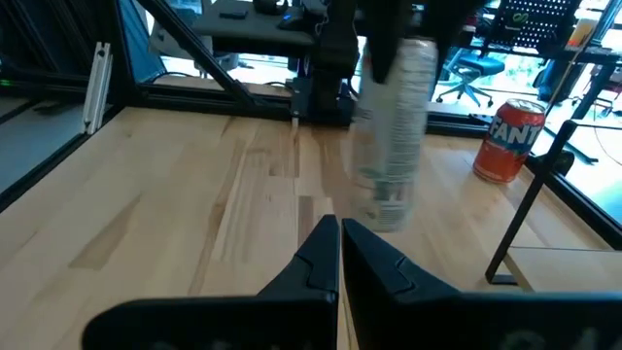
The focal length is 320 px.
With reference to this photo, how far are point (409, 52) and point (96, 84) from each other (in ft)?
1.613

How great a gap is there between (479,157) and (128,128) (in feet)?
1.865

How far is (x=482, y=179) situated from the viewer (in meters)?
0.508

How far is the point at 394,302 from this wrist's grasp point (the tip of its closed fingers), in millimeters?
53

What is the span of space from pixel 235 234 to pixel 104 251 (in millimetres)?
127

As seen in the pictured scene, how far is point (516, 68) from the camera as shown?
3446 mm

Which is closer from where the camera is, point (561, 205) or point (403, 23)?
point (403, 23)

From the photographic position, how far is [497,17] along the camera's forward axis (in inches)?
76.46

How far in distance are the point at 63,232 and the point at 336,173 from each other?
0.334 metres

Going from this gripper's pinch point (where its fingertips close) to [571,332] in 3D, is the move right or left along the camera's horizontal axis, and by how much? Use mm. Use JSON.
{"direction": "right", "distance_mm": 19}

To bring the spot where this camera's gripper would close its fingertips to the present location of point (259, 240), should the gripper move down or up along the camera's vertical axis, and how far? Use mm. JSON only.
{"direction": "down", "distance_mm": 52}

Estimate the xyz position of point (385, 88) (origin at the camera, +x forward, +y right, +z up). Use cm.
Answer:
(23.2, 5.1, 6.5)

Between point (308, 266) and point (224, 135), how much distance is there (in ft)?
1.603

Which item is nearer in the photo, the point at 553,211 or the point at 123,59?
the point at 553,211

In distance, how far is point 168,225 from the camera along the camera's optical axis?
0.348 metres

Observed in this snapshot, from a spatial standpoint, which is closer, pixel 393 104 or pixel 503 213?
pixel 393 104

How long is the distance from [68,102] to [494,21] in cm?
225.5

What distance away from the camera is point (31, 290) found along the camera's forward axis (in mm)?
268

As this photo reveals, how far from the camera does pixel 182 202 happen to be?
0.380 m

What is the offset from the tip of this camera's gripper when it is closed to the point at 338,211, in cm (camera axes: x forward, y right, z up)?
(29.2, 1.8, -2.6)

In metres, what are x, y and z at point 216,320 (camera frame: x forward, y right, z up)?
(0.035, -0.011, -0.016)

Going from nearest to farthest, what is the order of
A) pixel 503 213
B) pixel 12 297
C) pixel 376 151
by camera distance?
pixel 376 151 < pixel 12 297 < pixel 503 213

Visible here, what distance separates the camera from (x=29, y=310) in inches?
10.00

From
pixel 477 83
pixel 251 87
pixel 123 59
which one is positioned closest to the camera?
pixel 123 59

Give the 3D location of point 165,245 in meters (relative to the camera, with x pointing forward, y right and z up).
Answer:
(0.325, -0.156, -0.071)

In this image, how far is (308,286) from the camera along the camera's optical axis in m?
0.060

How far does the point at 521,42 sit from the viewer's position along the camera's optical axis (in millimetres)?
2028
